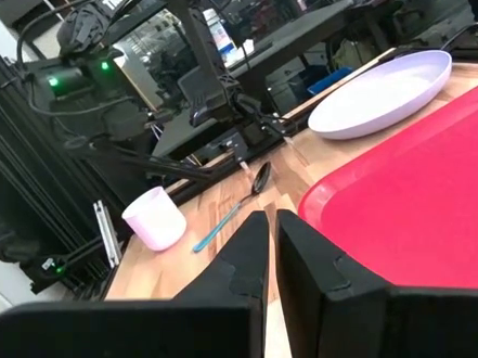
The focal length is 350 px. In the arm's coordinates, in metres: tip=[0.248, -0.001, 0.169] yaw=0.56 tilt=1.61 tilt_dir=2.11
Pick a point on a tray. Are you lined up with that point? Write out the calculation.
Tray: at (455, 184)
Where the gripper would land if lowered straight down: below the picture
Error right in the picture ≈ 0.135 m
Error up in the picture ≈ 0.236 m
Picture right, in the arm's axes = (cos(yaw), sin(yaw)) = (cos(0.56), sin(0.56)) = (0.847, 0.531)
Picture up, in the arm's axes = (-sin(yaw), cos(yaw)) = (-0.531, 0.847)
Move = error right × picture right + error up × picture up = 0.135 × (0.847, 0.531) + 0.236 × (-0.531, 0.847) = (-0.011, 0.272) m
New position = tip + move = (0.248, -0.001) + (-0.011, 0.272) = (0.237, 0.271) m
Distance to move = √((-0.011)² + 0.272²) = 0.272 m
Lined up (within 0.02 m)? 0.272 ≥ 0.02, so no
